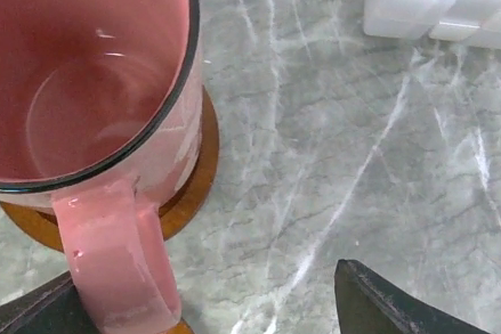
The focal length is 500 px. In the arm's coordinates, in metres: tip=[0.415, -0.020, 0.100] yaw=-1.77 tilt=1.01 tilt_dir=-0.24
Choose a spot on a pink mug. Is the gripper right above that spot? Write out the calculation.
Pink mug: pixel (15, 41)
Going straight down, the gripper lands at: (218, 272)
Offset right in the picture: about -0.071 m
Offset up in the picture: about 0.078 m
Picture right, in the arm's axes = (cos(yaw), sin(yaw)) = (cos(-1.77), sin(-1.77)) = (-0.198, -0.980)
Picture up, in the arm's axes = (-sin(yaw), cos(yaw)) = (0.980, -0.198)
Move = offset right * picture right + offset up * picture up = -0.071 * (-0.198, -0.980) + 0.078 * (0.980, -0.198) = (0.090, 0.054) m
Target = tip + move = (0.415, -0.020) + (0.090, 0.054) = (0.505, 0.034) m
Distance to move = sqrt(0.090^2 + 0.054^2) = 0.105 m
Lined up (within 0.02 m)? 0.105 >= 0.02, so no
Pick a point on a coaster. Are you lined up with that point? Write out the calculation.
Coaster: pixel (34, 229)
Going straight down, the gripper lands at: (218, 272)
Offset right in the picture: about -0.086 m
Offset up in the picture: about 0.019 m
Picture right, in the arm's axes = (cos(yaw), sin(yaw)) = (cos(-1.77), sin(-1.77)) = (-0.198, -0.980)
Picture up, in the arm's axes = (-sin(yaw), cos(yaw)) = (0.980, -0.198)
Move = offset right * picture right + offset up * picture up = -0.086 * (-0.198, -0.980) + 0.019 * (0.980, -0.198) = (0.036, 0.081) m
Target = tip + move = (0.415, -0.020) + (0.036, 0.081) = (0.451, 0.061) m
Distance to move = sqrt(0.036^2 + 0.081^2) = 0.089 m
Lined up (within 0.02 m)? 0.089 >= 0.02, so no
